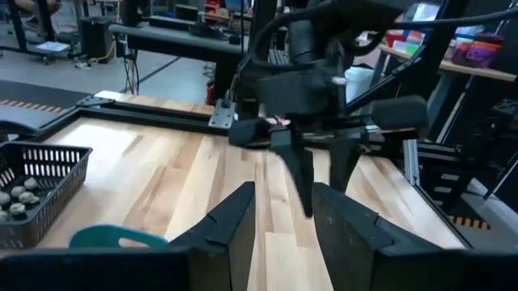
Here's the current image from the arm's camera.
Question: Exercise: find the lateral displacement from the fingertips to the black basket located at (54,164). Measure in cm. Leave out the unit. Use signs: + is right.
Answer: -31.4

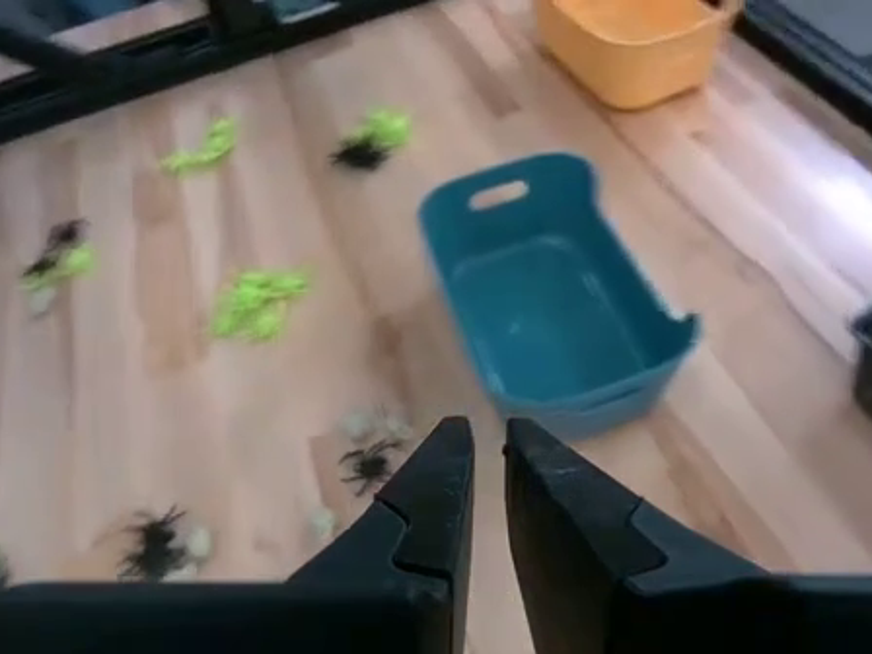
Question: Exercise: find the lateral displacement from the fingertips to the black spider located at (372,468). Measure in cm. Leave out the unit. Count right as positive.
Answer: -4.5

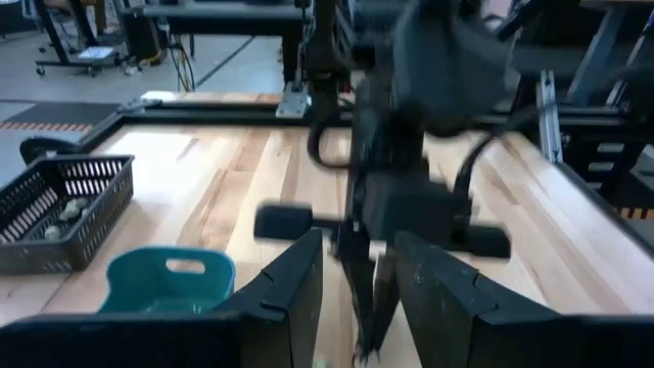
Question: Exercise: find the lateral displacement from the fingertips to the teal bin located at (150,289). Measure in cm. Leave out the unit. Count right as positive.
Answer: -16.3

